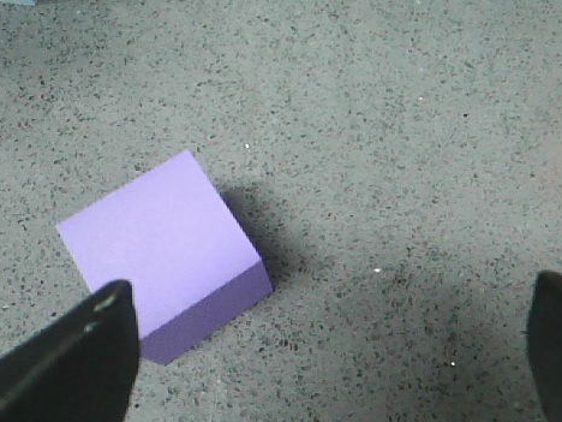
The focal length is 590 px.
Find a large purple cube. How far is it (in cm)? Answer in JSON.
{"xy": [165, 233], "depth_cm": 24.0}
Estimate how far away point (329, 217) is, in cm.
30.5
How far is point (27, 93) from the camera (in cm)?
33.1
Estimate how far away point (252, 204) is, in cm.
30.7
